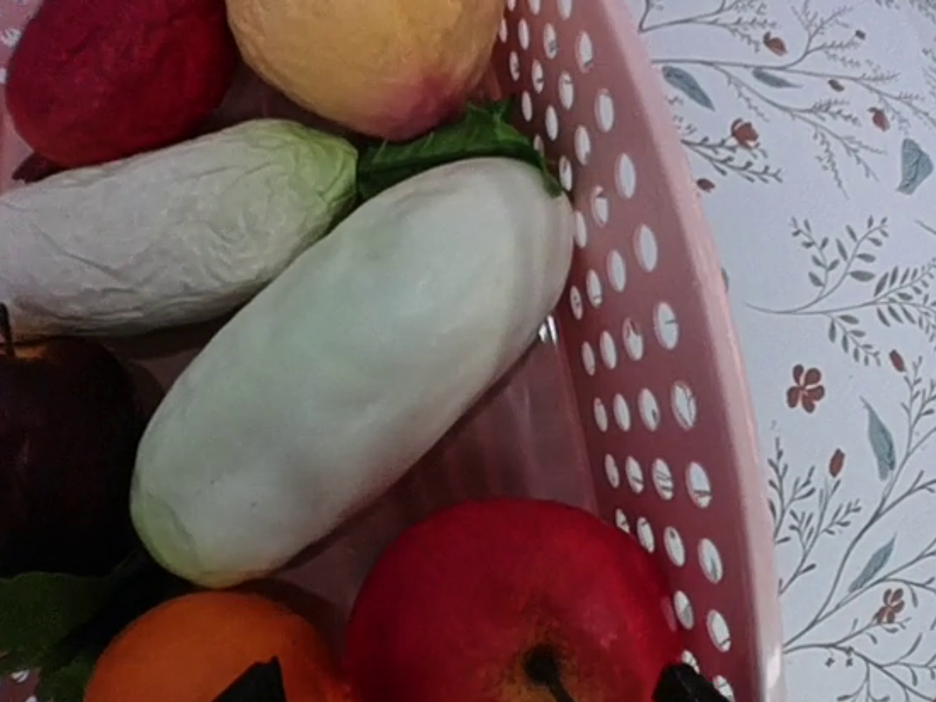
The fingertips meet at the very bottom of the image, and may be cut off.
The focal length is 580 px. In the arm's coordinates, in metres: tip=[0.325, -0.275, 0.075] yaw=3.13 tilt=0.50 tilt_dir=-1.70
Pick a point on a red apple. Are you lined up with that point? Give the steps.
Red apple: at (508, 648)
Going straight down, the gripper lands at: (468, 681)
Offset right in the image: about 0.007 m
Offset up in the image: about 0.006 m
Image right, in the arm's axes = (cos(yaw), sin(yaw)) = (cos(3.13), sin(3.13)) = (-1.000, 0.012)
Image up, in the arm's axes = (-sin(yaw), cos(yaw)) = (-0.012, -1.000)
Move = offset right * image right + offset up * image up = 0.007 * (-1.000, 0.012) + 0.006 * (-0.012, -1.000) = (-0.007, -0.006) m
Goal = tip + move = (0.325, -0.275) + (-0.007, -0.006) = (0.318, -0.281) m
Distance to move = sqrt((-0.007)^2 + (-0.006)^2) = 0.009 m
Lined up (within 0.02 m)? 0.009 < 0.02, so yes
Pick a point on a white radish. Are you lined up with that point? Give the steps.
White radish: at (355, 375)
Going straight down, the gripper lands at: (468, 681)
Offset right in the image: about -0.022 m
Offset up in the image: about 0.058 m
Image right, in the arm's axes = (cos(yaw), sin(yaw)) = (cos(3.13), sin(3.13)) = (-1.000, 0.012)
Image up, in the arm's axes = (-sin(yaw), cos(yaw)) = (-0.012, -1.000)
Move = offset right * image right + offset up * image up = -0.022 * (-1.000, 0.012) + 0.058 * (-0.012, -1.000) = (0.021, -0.058) m
Goal = tip + move = (0.325, -0.275) + (0.021, -0.058) = (0.346, -0.333) m
Distance to move = sqrt(0.021^2 + (-0.058)^2) = 0.062 m
Lined up (within 0.02 m)? 0.062 >= 0.02, so no
